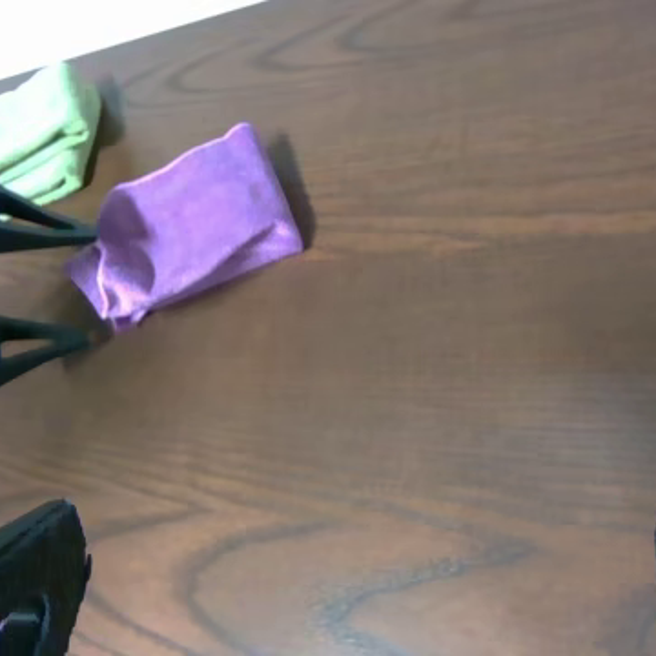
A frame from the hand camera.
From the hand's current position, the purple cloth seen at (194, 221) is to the left.
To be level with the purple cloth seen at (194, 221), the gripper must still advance thirty-five centimetres.
